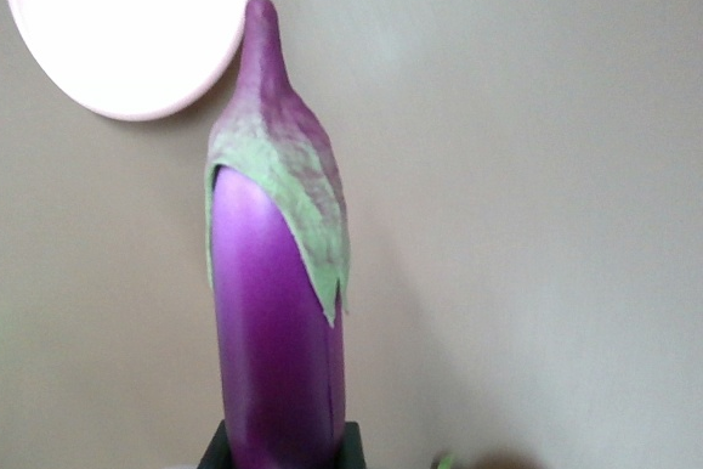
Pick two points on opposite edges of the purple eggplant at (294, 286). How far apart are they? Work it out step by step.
True span ≈ 3.2 cm
Edge pixels: (213, 288), (345, 285)
Apparent span = √((345 − 213)² + (288 − 285)²) = 132 px
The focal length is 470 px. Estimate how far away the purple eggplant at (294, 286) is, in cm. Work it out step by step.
Depth = focal length × true span ÷ apparent span = 470 × 3.2 ÷ 132 = 11.4 cm
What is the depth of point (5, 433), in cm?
50.9
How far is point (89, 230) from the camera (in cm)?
42.8
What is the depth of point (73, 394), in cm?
47.8
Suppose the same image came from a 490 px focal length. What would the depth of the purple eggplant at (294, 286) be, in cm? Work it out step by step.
Depth = focal length × true span ÷ apparent span = 490 × 3.2 ÷ 132 = 11.9 cm
